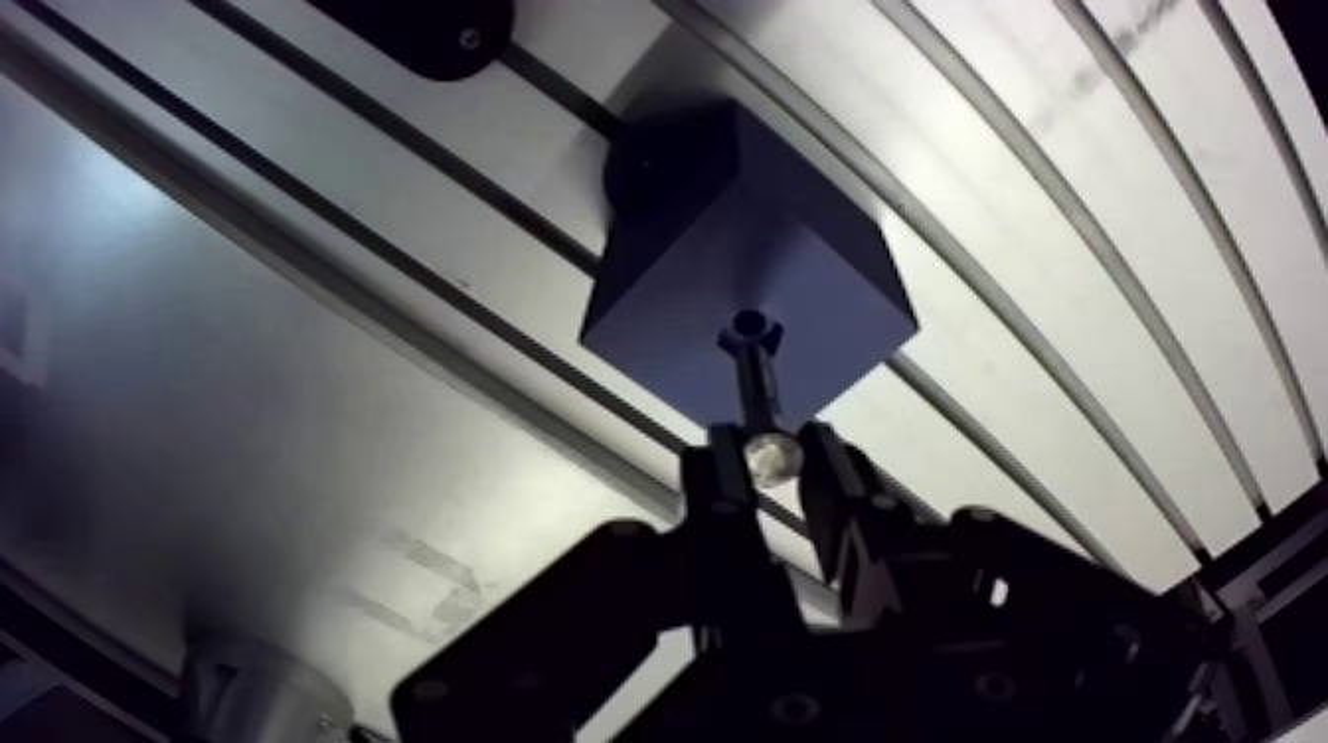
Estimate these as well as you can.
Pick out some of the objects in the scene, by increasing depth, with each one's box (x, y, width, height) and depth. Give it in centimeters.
dark blue box: [581, 103, 336, 324]; 20.2 cm
black metal rod: [498, 41, 126, 99]; 25.3 cm

